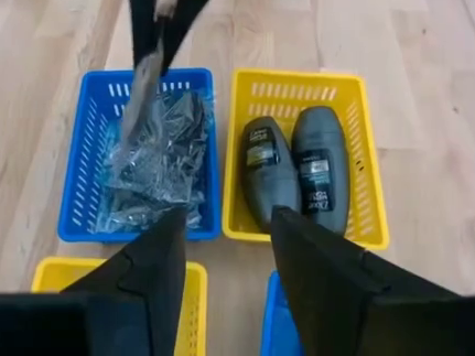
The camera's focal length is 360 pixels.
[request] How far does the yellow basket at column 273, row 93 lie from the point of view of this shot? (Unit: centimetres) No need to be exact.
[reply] 32 centimeters.
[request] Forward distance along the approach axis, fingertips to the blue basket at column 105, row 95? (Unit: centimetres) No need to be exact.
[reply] 23 centimeters.
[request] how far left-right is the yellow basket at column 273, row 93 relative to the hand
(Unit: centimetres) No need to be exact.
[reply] Right: 6 centimeters.
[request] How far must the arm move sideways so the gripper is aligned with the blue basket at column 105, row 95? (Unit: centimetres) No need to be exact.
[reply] Left: 9 centimeters.
